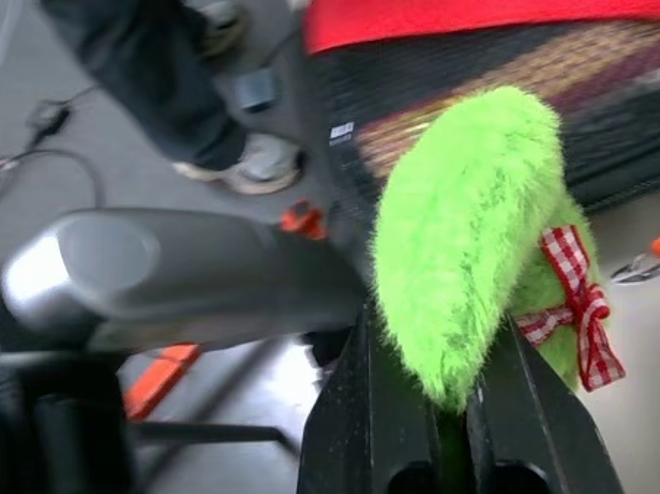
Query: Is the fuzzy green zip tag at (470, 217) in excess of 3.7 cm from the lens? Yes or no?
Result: Yes.
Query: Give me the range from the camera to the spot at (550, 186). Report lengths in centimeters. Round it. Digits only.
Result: 7
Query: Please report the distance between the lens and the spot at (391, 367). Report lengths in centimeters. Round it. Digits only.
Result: 7
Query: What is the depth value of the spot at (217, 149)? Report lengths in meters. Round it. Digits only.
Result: 1.03
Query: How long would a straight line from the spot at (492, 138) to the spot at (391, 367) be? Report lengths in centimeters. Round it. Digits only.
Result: 3
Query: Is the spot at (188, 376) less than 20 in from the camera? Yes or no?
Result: No.
